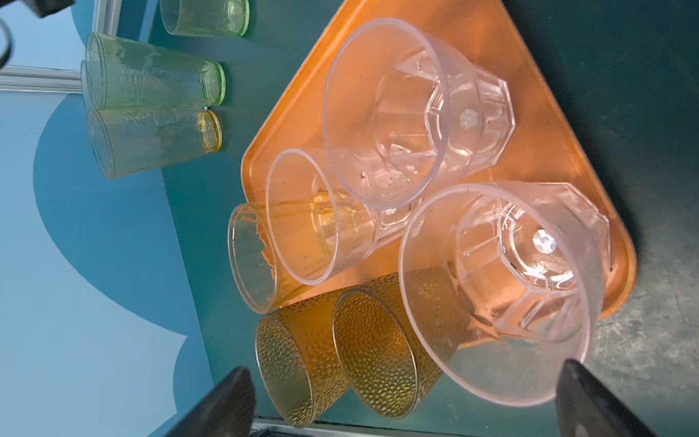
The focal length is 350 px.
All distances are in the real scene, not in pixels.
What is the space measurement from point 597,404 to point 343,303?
0.17m

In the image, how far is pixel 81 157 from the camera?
79.2 cm

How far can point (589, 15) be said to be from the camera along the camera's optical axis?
0.519ft

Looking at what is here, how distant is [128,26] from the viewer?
27.51 inches

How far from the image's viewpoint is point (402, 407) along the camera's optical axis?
21.1cm

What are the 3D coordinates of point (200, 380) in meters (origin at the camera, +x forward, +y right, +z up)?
(0.784, -0.293, -0.301)

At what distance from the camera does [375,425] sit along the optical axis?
36.7cm

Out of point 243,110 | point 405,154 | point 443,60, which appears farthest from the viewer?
point 243,110

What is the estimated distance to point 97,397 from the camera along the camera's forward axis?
0.71m

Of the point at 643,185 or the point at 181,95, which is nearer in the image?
the point at 643,185

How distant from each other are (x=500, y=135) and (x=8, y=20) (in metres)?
0.88

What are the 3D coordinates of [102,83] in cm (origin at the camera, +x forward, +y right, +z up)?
(42.8, -27.9, 14.7)

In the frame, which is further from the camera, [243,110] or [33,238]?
[33,238]

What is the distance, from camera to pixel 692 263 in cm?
14.6

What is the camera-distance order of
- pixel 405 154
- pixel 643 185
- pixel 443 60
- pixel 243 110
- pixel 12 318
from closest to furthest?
pixel 443 60 → pixel 643 185 → pixel 405 154 → pixel 243 110 → pixel 12 318

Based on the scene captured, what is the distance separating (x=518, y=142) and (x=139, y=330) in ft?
2.60

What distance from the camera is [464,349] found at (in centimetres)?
16.5

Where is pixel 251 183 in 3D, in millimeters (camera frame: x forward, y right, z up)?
(485, -126, 47)

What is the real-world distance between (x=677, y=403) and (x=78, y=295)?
87.3 cm

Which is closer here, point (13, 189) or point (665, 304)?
point (665, 304)

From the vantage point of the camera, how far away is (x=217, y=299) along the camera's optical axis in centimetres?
67.5

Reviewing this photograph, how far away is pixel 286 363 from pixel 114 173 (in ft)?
1.12

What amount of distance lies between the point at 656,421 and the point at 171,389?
31.50 inches
